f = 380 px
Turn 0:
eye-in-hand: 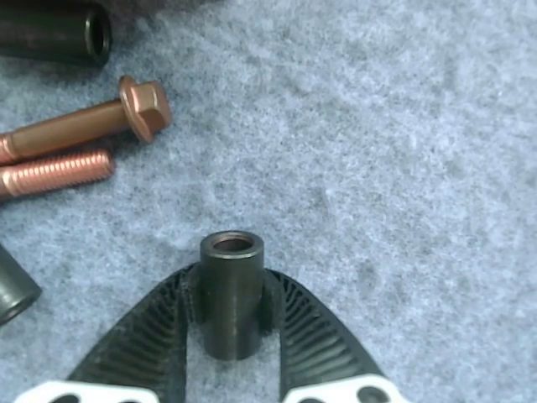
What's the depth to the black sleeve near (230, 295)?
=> Around 10.5 centimeters.
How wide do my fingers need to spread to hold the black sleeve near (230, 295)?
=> About 1.8 centimeters.
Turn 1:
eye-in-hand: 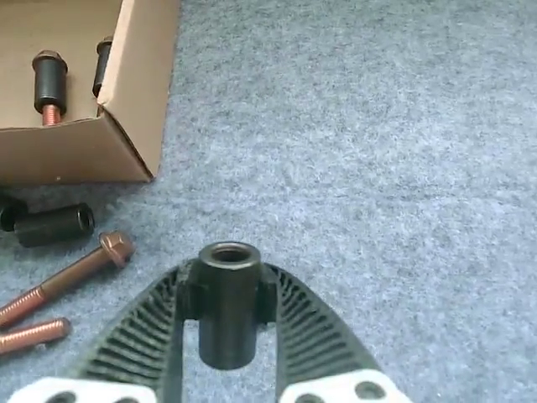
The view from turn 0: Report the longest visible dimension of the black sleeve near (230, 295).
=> About 3.7 centimeters, I think.
